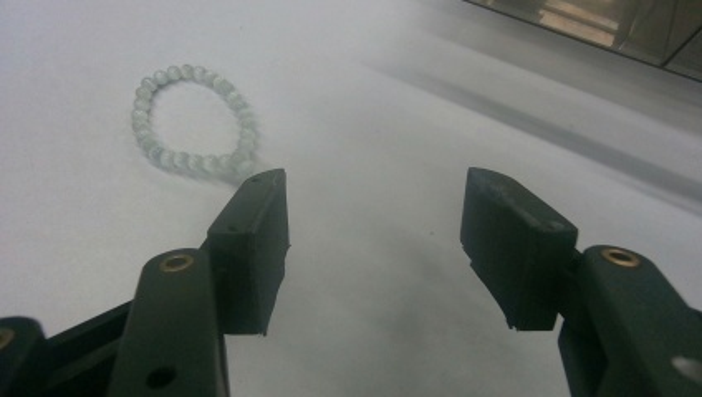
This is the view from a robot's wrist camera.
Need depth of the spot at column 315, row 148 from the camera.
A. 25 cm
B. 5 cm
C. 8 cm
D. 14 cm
D
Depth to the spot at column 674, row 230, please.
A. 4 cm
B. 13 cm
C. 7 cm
B
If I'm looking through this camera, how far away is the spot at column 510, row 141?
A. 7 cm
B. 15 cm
B
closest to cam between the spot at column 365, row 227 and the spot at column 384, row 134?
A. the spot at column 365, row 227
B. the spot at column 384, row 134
A
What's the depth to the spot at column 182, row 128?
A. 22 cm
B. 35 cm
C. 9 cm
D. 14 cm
D
